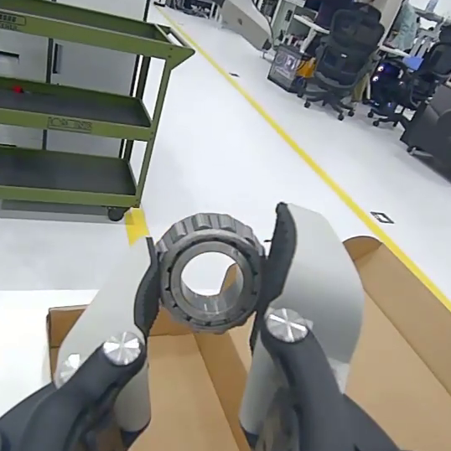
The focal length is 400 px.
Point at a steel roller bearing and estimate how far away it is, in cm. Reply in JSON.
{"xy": [206, 232], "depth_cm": 12.7}
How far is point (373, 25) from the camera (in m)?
3.163
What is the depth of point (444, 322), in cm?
46.7
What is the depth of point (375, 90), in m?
3.900
